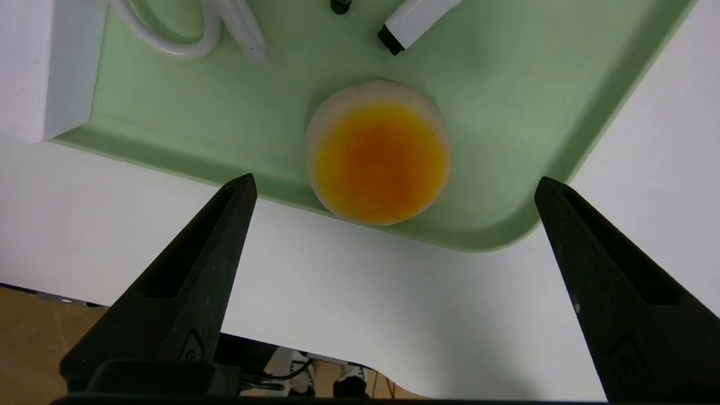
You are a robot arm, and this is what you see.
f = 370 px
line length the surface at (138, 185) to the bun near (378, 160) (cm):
14.9
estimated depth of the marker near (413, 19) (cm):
14.6
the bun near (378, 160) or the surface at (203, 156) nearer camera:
bun near (378, 160)
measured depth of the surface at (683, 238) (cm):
20.5
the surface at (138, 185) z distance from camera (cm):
20.6
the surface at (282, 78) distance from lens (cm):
16.7
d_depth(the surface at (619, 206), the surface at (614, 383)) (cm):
11.9
